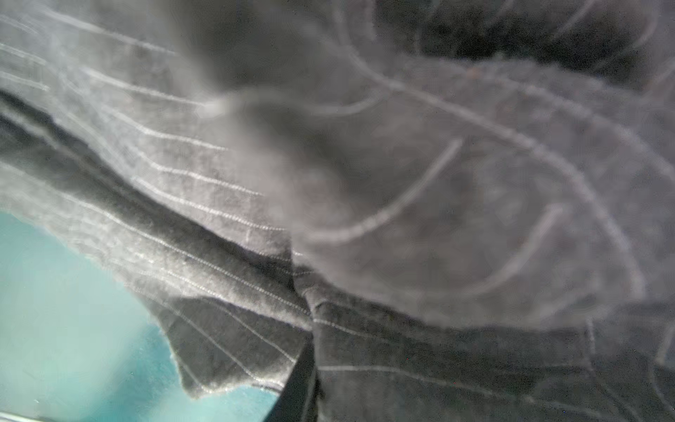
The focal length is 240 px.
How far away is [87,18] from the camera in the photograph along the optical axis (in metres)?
0.06

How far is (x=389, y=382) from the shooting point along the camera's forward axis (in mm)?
66

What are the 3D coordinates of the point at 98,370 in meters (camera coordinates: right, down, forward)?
(-0.235, 0.149, 0.227)

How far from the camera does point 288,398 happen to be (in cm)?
6.5

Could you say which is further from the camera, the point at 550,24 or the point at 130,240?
the point at 130,240

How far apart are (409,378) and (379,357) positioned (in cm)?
1.1

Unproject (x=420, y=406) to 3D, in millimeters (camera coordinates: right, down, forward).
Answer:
(24, 58, 73)

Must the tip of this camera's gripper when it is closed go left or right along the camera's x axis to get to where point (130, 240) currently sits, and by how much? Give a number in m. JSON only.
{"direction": "left", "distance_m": 0.090}

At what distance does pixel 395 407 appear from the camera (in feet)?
0.19

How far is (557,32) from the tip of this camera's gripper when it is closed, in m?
0.11

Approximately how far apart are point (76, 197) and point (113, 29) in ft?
0.23

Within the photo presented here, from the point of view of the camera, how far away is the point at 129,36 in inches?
2.38

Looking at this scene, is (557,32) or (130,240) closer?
(557,32)

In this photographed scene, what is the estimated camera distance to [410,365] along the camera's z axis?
0.268ft

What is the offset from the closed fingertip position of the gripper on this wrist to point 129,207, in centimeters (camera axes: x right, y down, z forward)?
(-8.8, -5.0, 0.4)

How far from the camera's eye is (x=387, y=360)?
77mm

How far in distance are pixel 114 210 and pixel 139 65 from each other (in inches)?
2.48

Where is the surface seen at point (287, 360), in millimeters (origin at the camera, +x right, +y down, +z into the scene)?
(-29, 75, 122)

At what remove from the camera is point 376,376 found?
0.08m

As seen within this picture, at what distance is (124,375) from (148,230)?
0.710 ft

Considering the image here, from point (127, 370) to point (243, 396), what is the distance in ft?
0.40

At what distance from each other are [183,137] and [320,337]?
0.08 m

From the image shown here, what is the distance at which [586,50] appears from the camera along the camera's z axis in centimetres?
5.3
